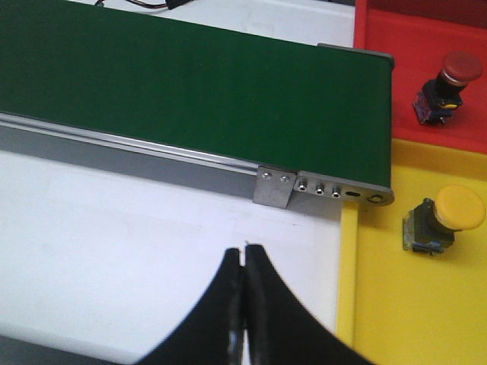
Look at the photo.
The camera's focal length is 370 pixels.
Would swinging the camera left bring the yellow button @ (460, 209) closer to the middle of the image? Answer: no
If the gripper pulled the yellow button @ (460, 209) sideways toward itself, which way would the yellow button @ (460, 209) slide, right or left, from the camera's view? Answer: left
